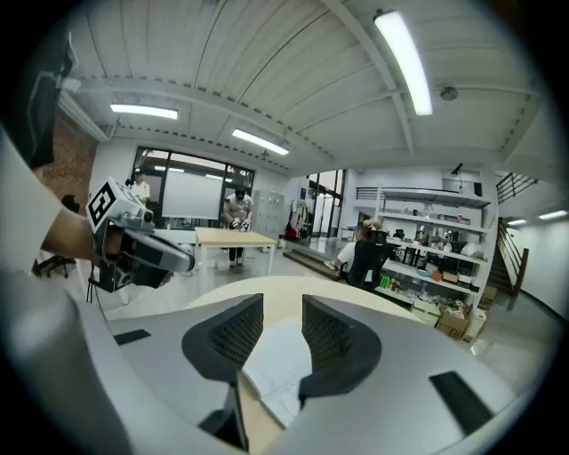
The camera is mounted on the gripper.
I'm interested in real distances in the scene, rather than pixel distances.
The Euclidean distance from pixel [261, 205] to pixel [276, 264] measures 1.73 m.
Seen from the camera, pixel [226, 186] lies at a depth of 3.78 m.
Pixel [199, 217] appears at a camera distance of 3.56 m.
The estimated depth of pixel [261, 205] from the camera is 3.79 m.
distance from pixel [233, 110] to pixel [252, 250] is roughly 3.31 m
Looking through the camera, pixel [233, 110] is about 1.59 m away.
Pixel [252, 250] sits 3.82 m from the camera.
